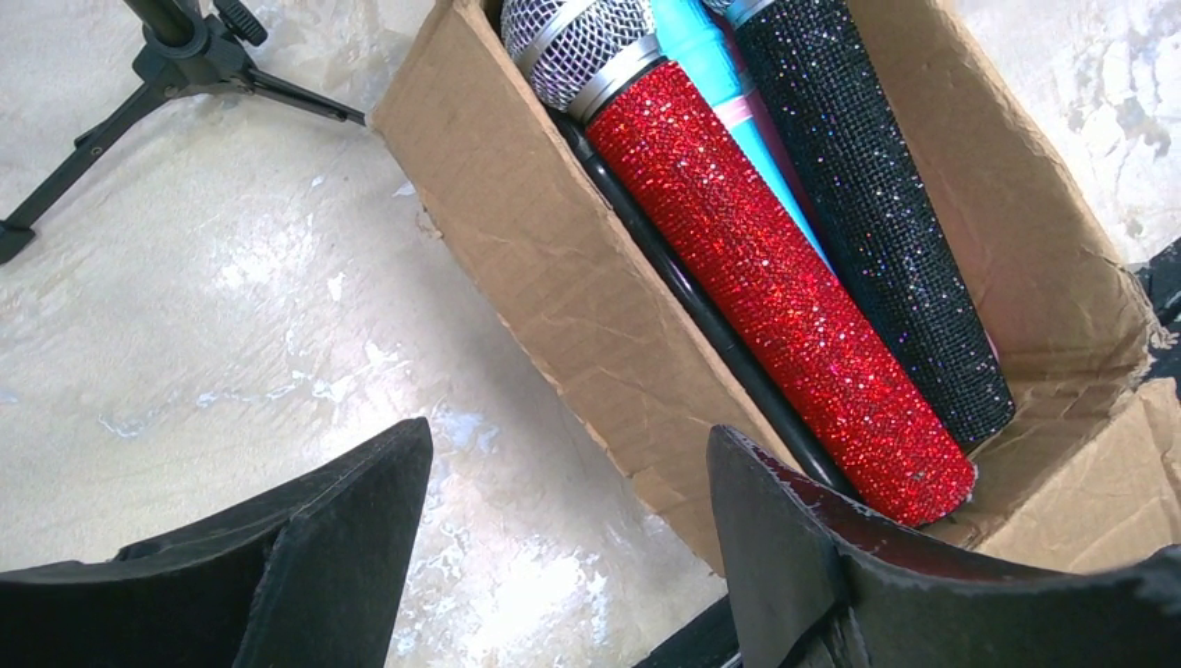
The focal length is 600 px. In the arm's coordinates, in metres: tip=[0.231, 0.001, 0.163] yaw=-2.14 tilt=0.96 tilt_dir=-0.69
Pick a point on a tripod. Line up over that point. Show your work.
Tripod: pixel (194, 61)
Going straight down, the gripper lands at: (528, 418)
Offset right in the picture ≈ -0.141 m
Offset up in the picture ≈ 0.144 m
Picture right, in the arm's axes = (cos(yaw), sin(yaw)) = (cos(-2.14), sin(-2.14)) = (-0.539, -0.842)
Picture up, in the arm's axes = (-sin(yaw), cos(yaw)) = (0.842, -0.539)
Move = offset right * picture right + offset up * picture up = -0.141 * (-0.539, -0.842) + 0.144 * (0.842, -0.539) = (0.197, 0.041) m
Target = tip + move = (0.231, 0.001) + (0.197, 0.041) = (0.428, 0.042) m
Distance to move = sqrt(0.197^2 + 0.041^2) = 0.201 m
Lined up already (within 0.02 m)? 0.201 >= 0.02, so no
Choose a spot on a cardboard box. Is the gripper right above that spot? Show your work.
Cardboard box: pixel (1071, 508)
Going straight down, the gripper lands at: (528, 418)
Offset right in the picture ≈ 0.180 m
Offset up in the picture ≈ -0.026 m
Picture right, in the arm's axes = (cos(yaw), sin(yaw)) = (cos(-2.14), sin(-2.14)) = (-0.539, -0.842)
Picture up, in the arm's axes = (-sin(yaw), cos(yaw)) = (0.842, -0.539)
Move = offset right * picture right + offset up * picture up = 0.180 * (-0.539, -0.842) + (-0.026) * (0.842, -0.539) = (-0.119, -0.138) m
Target = tip + move = (0.231, 0.001) + (-0.119, -0.138) = (0.112, -0.137) m
Distance to move = sqrt((-0.119)^2 + (-0.138)^2) = 0.182 m
Lined up (within 0.02 m)? 0.182 >= 0.02, so no
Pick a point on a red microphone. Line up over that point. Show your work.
Red microphone: pixel (584, 49)
Going straight down, the gripper lands at: (528, 418)
Offset right in the picture ≈ 0.006 m
Offset up in the picture ≈ 0.118 m
Picture right, in the arm's axes = (cos(yaw), sin(yaw)) = (cos(-2.14), sin(-2.14)) = (-0.539, -0.842)
Picture up, in the arm's axes = (-sin(yaw), cos(yaw)) = (0.842, -0.539)
Move = offset right * picture right + offset up * picture up = 0.006 * (-0.539, -0.842) + 0.118 * (0.842, -0.539) = (0.096, -0.069) m
Target = tip + move = (0.231, 0.001) + (0.096, -0.069) = (0.327, -0.068) m
Distance to move = sqrt(0.096^2 + (-0.069)^2) = 0.118 m
Lined up already (within 0.02 m)? 0.118 >= 0.02, so no
